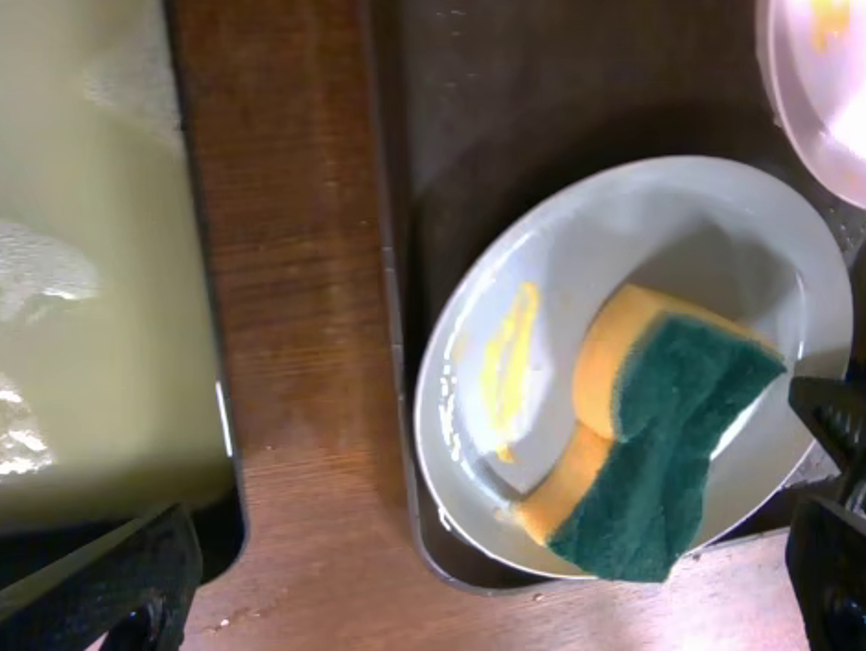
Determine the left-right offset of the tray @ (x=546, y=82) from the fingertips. right 1.7 cm
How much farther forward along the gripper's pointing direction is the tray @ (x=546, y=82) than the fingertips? 14.9 cm
